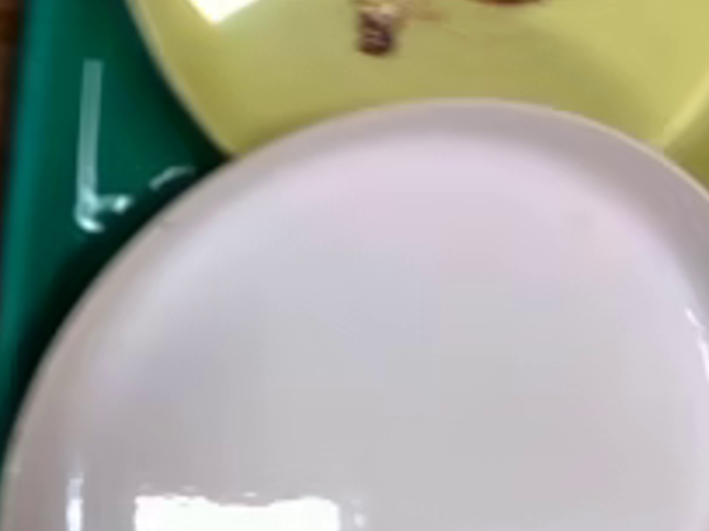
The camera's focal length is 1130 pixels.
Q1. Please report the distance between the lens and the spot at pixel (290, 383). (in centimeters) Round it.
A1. Looks like 25cm.

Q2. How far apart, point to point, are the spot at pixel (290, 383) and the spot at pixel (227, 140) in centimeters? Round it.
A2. Looks like 6cm.

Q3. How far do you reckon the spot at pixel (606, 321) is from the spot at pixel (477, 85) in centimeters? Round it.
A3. Estimated: 6cm.

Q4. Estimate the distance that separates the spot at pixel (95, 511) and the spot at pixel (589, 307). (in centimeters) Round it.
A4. Around 12cm.

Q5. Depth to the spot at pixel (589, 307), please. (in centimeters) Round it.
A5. 27cm, roughly.

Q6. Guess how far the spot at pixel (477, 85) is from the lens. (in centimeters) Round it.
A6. I'd estimate 27cm.

